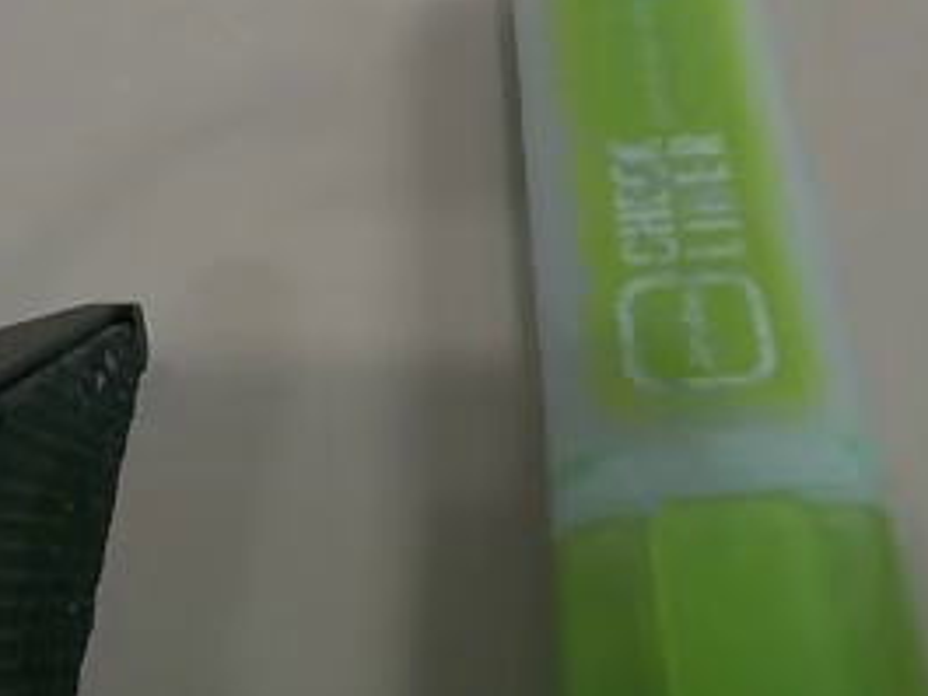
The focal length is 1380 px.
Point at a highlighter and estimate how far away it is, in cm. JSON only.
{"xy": [716, 585], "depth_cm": 9.1}
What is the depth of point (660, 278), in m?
0.108
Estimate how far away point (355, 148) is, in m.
0.139
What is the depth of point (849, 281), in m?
0.127
